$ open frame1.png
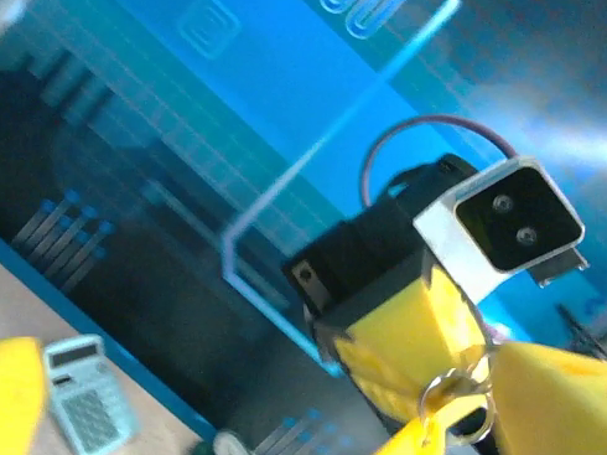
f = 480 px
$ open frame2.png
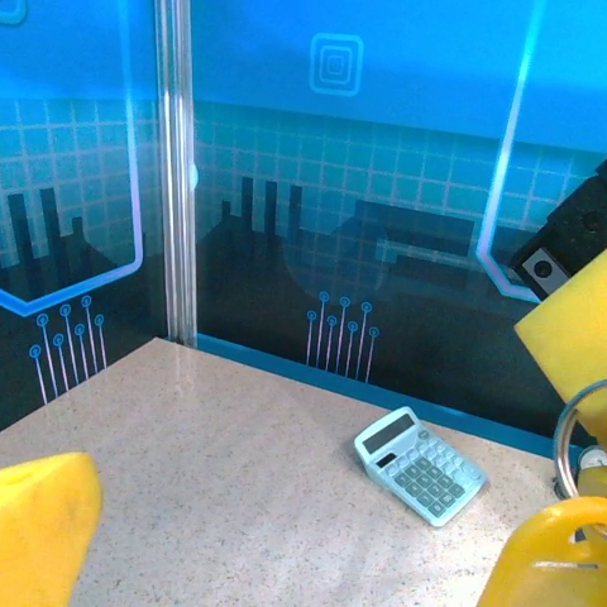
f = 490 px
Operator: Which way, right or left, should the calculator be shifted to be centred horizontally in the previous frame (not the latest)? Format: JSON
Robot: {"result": "right"}
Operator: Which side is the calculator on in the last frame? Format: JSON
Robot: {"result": "right"}
